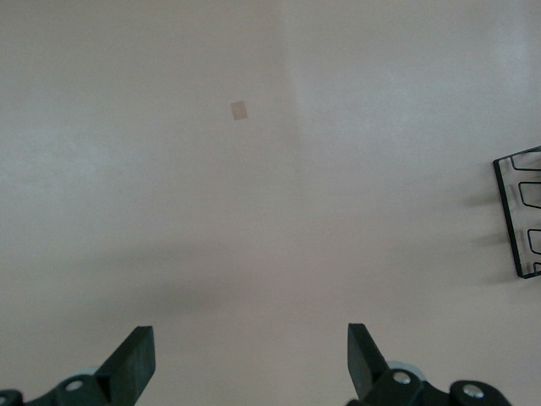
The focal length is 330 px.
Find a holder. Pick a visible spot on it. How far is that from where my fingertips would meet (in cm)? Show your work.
Where the fingertips would meet: at (252, 330), depth ≈ 16.4 cm
Holder: at (520, 216), depth ≈ 59.0 cm
Forward = object depth - fingertip depth = 59.0 - 16.4 = 42.6 cm
Right of the fingertips ≈ 46.0 cm
Down from the fingertips ≈ -4.5 cm
Distance = √(forward² + right² + down²) = √(42.6² + 46.0² + (-4.5)²) = 62.9 cm
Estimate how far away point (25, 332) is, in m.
0.595
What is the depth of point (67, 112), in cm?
55.9
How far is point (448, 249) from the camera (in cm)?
59.4
